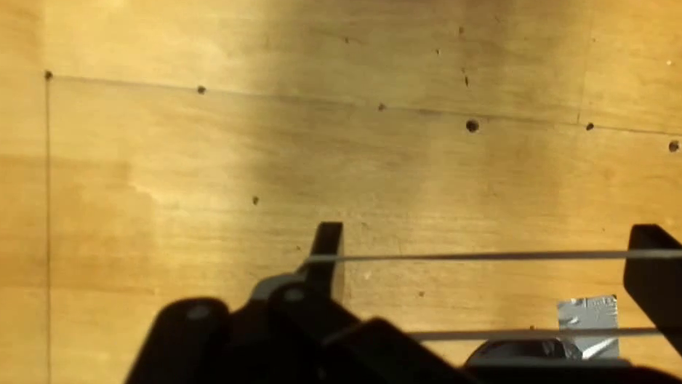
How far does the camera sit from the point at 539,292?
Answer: 410 mm.
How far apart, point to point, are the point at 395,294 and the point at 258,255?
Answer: 107 mm.
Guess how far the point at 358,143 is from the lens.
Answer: 391 mm.
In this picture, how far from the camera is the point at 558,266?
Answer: 407 mm.
